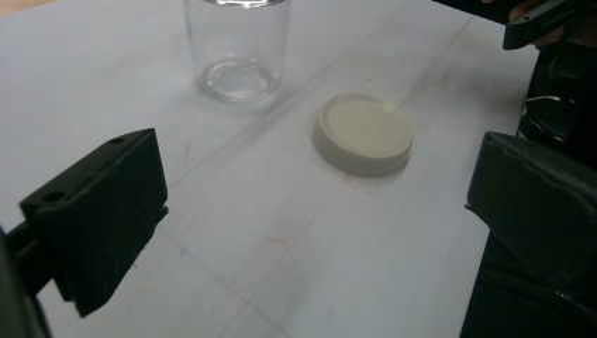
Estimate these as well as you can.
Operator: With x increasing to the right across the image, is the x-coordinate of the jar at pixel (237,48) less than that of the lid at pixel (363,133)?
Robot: yes
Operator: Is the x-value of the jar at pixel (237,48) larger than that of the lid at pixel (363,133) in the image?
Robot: no
